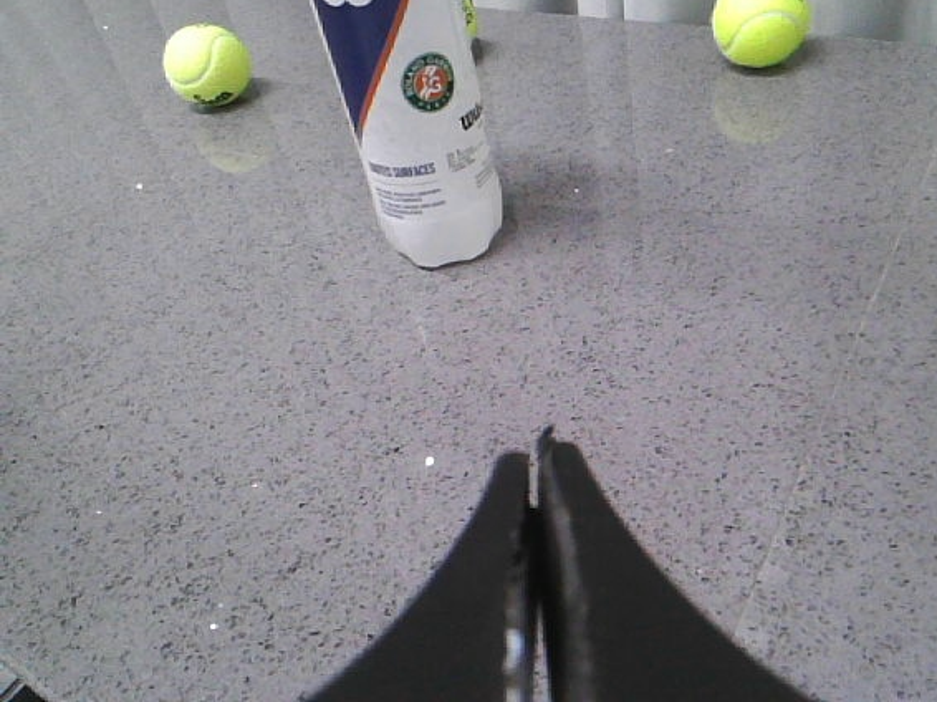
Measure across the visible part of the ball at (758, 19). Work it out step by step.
True span ≈ 6.8 cm
Edges: (712, 19), (810, 19)
Span in pixels = 810 - 712 = 98 px
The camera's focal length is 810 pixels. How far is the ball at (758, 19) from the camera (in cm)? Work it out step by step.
Distance from the camera = focal length × true span / span in pixels = 810 × 6.8 / 98 = 56.2 cm
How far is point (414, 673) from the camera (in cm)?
6.5
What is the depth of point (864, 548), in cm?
30.4
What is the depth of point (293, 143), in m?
0.631
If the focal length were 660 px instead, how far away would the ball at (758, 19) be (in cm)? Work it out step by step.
Distance from the camera = focal length × true span / span in pixels = 660 × 6.8 / 98 = 45.8 cm
